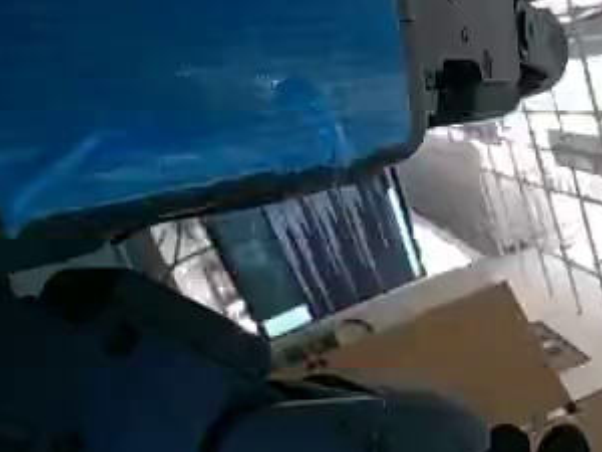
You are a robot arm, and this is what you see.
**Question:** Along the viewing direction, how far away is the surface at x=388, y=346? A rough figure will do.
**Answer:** About 4.2 meters.

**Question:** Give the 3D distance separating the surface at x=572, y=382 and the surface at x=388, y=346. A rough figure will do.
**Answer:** About 1.0 meters.

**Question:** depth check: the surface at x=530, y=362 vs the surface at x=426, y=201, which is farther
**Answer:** The surface at x=426, y=201.

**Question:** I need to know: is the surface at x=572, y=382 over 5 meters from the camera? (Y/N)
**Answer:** N.

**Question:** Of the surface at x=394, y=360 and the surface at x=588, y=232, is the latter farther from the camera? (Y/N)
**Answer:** Y.

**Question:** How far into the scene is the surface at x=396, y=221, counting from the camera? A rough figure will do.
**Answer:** About 1.5 meters.

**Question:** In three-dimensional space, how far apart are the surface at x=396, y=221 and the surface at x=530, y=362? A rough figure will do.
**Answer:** About 2.7 meters.

